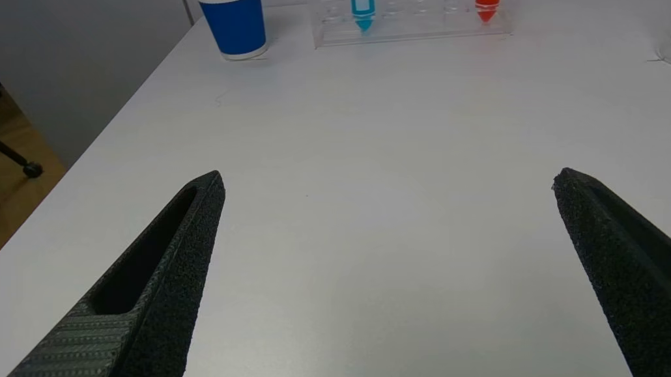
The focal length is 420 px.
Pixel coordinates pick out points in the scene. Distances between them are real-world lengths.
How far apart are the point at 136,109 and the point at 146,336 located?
437mm

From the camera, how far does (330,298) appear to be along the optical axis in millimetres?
248

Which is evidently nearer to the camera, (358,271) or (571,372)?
(571,372)

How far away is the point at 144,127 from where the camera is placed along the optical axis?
426 millimetres

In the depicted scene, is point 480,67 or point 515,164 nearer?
point 515,164

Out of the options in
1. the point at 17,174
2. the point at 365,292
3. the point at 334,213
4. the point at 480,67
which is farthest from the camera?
the point at 17,174

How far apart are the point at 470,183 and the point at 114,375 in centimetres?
27.5

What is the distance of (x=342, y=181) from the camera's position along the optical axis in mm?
325

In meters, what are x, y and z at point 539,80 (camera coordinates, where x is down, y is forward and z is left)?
(-0.106, 0.399, -0.200)

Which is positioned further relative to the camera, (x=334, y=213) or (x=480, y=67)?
(x=480, y=67)

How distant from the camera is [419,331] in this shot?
22.4cm

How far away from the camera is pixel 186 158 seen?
0.378 meters

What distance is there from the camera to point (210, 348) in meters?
0.237

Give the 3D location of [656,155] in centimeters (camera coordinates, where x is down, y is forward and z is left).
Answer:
(-2.5, 29.8, -24.1)

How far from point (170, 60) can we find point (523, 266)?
48.4 centimetres

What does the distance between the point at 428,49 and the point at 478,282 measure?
0.321 m

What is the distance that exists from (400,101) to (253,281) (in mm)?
228

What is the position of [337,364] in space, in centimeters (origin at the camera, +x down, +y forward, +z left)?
(9.2, 21.8, -0.1)

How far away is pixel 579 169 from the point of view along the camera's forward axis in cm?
29.8

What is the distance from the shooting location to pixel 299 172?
1.118 ft

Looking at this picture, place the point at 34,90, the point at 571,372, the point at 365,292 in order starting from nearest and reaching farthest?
the point at 571,372 < the point at 365,292 < the point at 34,90

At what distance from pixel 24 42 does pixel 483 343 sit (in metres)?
0.969

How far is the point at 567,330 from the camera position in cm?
21.1
